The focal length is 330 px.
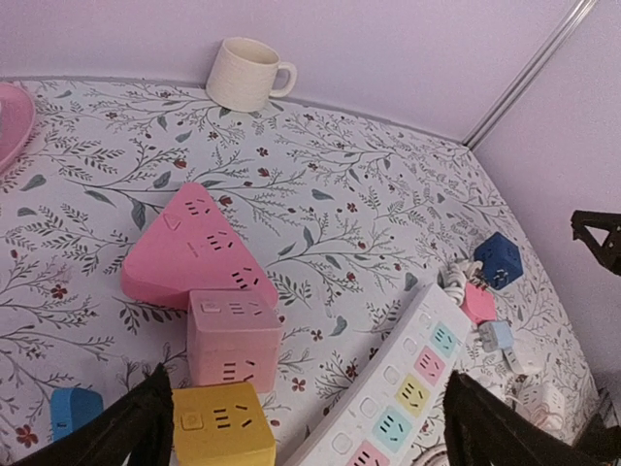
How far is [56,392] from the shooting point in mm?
149

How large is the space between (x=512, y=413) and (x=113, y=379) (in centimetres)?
26.1

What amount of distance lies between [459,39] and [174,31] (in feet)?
1.745

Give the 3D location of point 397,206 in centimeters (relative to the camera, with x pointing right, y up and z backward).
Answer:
(13.6, 3.4, -49.0)

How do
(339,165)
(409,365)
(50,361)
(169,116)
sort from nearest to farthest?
1. (50,361)
2. (409,365)
3. (169,116)
4. (339,165)

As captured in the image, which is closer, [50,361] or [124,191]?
[50,361]

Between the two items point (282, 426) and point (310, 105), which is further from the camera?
point (310, 105)

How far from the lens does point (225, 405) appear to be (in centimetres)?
18.6

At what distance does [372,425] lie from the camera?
24.3 centimetres

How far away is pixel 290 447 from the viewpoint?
23.5 centimetres

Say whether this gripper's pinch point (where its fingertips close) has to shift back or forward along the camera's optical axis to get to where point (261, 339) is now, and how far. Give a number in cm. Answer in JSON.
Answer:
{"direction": "forward", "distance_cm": 11.4}

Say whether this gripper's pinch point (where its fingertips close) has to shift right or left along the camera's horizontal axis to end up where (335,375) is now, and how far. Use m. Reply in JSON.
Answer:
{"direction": "right", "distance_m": 0.026}

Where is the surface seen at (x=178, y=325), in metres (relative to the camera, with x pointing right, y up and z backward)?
(-0.111, -0.083, -0.261)

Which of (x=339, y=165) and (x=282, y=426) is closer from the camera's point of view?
(x=282, y=426)

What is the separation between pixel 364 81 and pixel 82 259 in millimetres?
558

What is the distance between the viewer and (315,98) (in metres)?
0.596

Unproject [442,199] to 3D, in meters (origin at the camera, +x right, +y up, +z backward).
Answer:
(0.243, 0.053, -0.562)

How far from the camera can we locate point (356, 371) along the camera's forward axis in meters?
0.303

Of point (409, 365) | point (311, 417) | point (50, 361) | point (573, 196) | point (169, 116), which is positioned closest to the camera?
point (50, 361)

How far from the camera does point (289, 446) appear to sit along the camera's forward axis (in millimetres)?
235

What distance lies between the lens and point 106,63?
0.406 metres

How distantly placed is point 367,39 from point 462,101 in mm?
329

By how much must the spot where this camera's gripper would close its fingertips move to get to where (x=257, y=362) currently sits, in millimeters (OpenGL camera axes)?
(-35, -39, -118)

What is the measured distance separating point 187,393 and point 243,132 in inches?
13.91

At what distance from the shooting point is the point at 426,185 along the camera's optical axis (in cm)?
56.4

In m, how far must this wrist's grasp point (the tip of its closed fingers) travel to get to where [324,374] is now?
0.212

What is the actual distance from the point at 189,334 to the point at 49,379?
0.129 m
